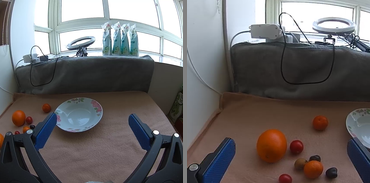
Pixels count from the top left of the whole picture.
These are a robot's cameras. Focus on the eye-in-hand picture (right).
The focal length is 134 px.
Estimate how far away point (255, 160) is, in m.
0.26
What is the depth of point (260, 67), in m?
0.42
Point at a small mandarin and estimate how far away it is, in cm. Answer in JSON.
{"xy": [313, 168], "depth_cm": 21.8}
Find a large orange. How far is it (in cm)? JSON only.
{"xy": [271, 145], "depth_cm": 24.3}
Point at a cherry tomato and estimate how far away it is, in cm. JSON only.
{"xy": [285, 179], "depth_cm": 20.8}
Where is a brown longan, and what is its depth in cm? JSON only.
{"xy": [300, 163], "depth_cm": 24.3}
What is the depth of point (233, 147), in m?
0.10
